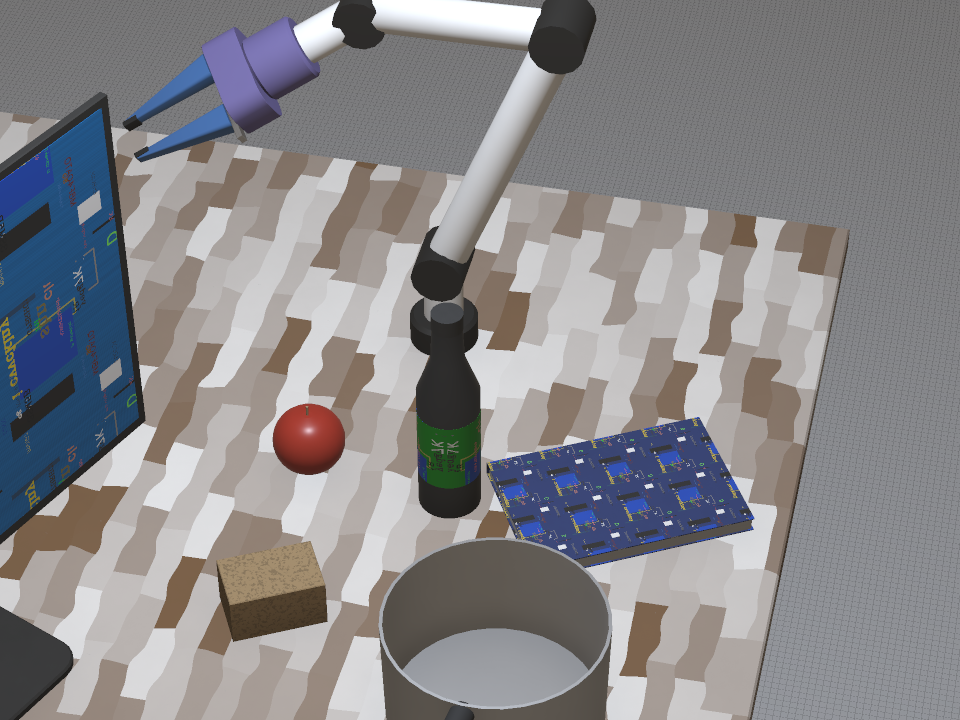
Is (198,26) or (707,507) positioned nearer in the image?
(707,507)

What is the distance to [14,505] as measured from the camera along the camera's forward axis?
235.1cm

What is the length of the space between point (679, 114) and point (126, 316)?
201.0cm

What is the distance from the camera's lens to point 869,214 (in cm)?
406.1

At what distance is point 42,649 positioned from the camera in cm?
239.2

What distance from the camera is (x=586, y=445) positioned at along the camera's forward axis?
2.583 meters

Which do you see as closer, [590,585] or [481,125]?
[590,585]

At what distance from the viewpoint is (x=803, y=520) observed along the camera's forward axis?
3.566 metres

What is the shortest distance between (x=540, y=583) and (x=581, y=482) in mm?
199

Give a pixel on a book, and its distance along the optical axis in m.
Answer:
[622,494], 2.531 m

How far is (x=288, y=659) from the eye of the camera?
2.395 metres

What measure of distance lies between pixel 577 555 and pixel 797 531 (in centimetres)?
113.1

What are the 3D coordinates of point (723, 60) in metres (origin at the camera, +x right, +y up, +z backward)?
(0.400, 0.492, -4.368)

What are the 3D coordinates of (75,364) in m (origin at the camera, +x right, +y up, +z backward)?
(-0.357, -0.004, -2.346)

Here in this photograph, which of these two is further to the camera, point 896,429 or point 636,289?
point 896,429

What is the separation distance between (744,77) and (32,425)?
222.8 centimetres

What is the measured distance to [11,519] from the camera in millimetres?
2356

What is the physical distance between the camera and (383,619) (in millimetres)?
2286

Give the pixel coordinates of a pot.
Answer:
(495, 635)
